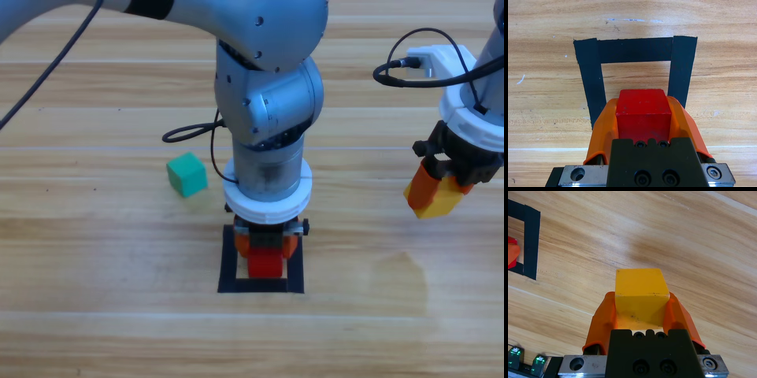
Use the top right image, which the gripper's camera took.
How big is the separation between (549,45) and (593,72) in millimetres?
42

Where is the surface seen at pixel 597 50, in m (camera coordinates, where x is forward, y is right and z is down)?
(0.131, -0.030, -0.038)

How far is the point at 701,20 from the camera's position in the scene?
0.118 meters

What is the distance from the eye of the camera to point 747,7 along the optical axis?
113mm

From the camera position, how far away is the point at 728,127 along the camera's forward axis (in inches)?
6.82

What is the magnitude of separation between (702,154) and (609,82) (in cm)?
9.7

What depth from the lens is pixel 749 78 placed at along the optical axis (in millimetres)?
142

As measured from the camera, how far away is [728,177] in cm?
7.0

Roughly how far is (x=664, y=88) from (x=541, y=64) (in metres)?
0.117

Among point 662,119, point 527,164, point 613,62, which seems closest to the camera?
point 662,119

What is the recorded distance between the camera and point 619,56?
0.438 ft

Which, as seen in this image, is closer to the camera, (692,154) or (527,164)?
(692,154)

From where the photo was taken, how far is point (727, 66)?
137 mm

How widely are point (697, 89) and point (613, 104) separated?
0.276 feet

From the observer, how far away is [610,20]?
0.391 feet

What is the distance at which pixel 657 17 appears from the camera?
4.63 inches

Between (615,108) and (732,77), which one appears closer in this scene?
(615,108)

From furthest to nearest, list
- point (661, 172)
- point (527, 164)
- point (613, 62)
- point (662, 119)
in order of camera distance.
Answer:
1. point (527, 164)
2. point (613, 62)
3. point (662, 119)
4. point (661, 172)

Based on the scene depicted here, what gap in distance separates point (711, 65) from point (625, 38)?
7.9 centimetres

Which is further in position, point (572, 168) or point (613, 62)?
point (613, 62)

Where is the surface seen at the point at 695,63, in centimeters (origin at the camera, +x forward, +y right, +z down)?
(13.6, 5.6, -2.7)

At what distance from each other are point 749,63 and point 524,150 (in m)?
0.271

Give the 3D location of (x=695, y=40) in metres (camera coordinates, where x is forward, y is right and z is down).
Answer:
(0.126, 0.052, -0.045)
